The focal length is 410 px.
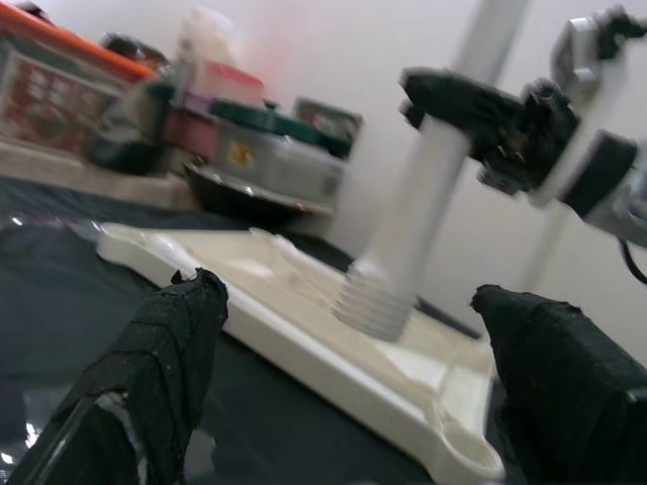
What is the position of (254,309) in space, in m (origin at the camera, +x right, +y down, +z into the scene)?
(-0.083, 0.076, 0.464)

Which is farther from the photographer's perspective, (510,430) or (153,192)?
(153,192)

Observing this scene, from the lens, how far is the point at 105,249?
1.714 feet

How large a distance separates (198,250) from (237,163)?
46.6cm

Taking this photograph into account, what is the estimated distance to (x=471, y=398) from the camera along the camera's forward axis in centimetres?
49.2

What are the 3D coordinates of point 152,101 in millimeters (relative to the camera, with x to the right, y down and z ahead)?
(-459, -370, 1068)

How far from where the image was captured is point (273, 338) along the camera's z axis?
437mm

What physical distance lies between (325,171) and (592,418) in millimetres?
1012

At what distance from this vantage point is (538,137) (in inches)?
9.34

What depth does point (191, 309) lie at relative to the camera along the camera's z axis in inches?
3.18

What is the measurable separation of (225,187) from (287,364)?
24.19 inches

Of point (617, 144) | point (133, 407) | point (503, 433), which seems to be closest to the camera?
point (133, 407)

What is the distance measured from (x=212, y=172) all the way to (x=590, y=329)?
106.5cm

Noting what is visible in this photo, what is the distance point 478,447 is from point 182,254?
15.77 inches

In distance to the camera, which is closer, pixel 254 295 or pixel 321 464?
pixel 321 464

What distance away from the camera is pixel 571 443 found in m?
0.07

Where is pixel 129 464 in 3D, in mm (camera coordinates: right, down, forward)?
(-30, 33, 61)

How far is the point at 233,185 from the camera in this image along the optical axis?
0.95 meters

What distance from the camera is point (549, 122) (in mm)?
232

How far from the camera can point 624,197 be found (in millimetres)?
230

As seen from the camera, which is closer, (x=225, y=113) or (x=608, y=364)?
(x=608, y=364)

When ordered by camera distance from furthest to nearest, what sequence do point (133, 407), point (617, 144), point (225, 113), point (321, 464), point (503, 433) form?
point (225, 113), point (321, 464), point (617, 144), point (503, 433), point (133, 407)
